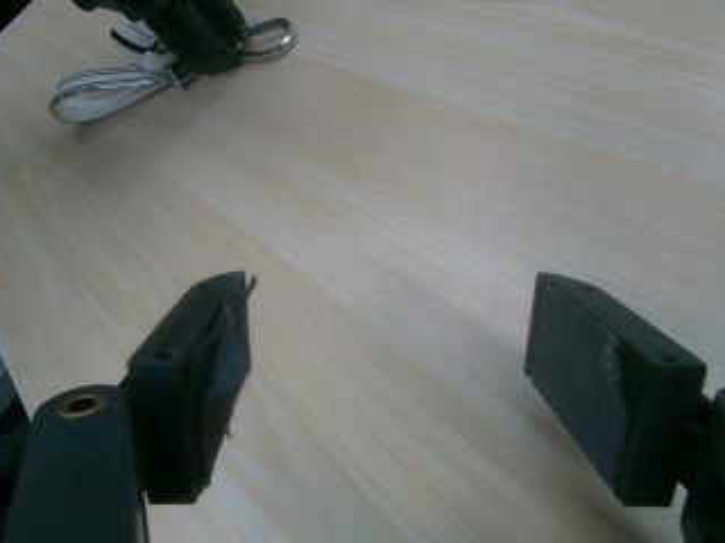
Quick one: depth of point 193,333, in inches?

Point 193,333 sits about 2.9 in away.

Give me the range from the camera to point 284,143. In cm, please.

Estimated at 20.8 cm.

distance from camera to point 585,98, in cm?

Looks like 16.1 cm.

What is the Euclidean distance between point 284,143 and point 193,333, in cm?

They're about 14.9 cm apart.

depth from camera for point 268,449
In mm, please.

Maybe 148 mm.

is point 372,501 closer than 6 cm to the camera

no

